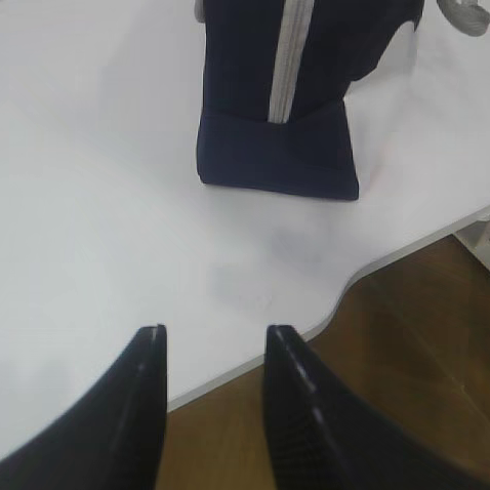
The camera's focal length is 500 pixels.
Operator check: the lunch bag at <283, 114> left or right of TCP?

Right

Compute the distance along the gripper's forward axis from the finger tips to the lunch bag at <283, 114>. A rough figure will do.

26 centimetres

